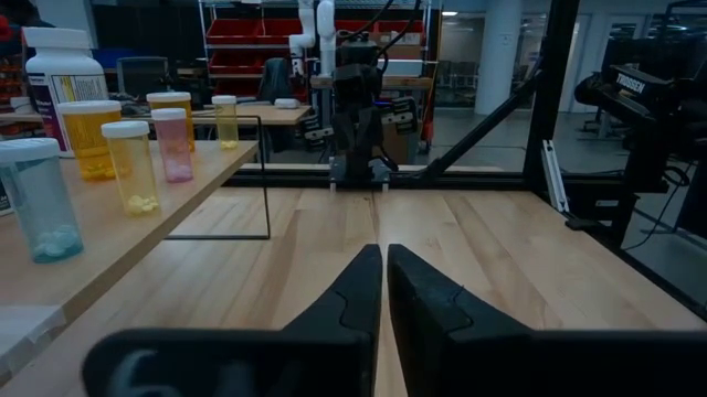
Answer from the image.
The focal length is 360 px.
Q1. Which is nearer to the fingers' tips: the teal vial at (39, 199) or the pink vial at (172, 145)?
A1. the teal vial

Q2. By how much should the gripper move forward to bring its tips level with the yellow vial at (134, 165)? Roughly is fine.
A2. 134mm

